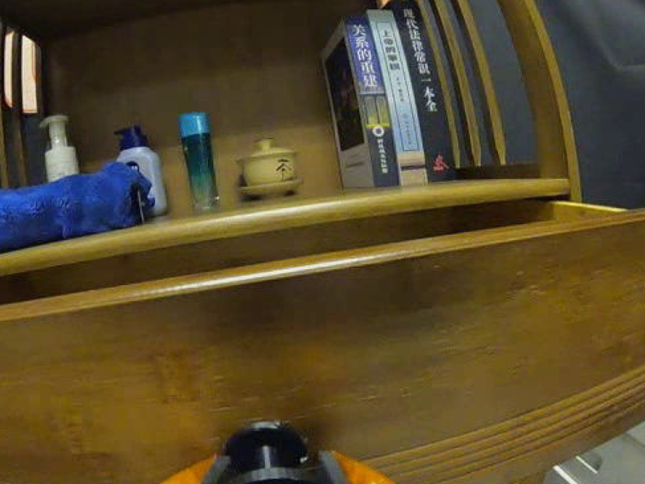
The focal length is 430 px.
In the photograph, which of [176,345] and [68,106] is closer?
[176,345]

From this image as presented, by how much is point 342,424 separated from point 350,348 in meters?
0.04

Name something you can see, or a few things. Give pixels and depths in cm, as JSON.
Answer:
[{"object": "countertop", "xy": [262, 220], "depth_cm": 26.9}]

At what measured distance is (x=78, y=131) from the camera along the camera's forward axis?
560mm

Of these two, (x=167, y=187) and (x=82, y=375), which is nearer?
(x=82, y=375)

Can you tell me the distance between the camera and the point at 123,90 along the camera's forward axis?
1.850 feet

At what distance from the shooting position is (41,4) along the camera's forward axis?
405 mm

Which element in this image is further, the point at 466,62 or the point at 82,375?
the point at 466,62

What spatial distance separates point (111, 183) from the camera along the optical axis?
1.089 feet

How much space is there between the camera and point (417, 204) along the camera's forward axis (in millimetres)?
285

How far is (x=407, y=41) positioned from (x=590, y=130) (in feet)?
2.75

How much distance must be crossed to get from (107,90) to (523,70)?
0.55 metres

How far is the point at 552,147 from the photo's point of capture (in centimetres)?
31.7

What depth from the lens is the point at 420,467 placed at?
0.15 meters

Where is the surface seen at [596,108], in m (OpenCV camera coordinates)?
(0.757, -0.441, 0.962)

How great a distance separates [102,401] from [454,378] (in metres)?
0.13

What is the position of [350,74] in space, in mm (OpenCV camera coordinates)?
(38, -232, 490)

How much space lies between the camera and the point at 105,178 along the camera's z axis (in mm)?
333
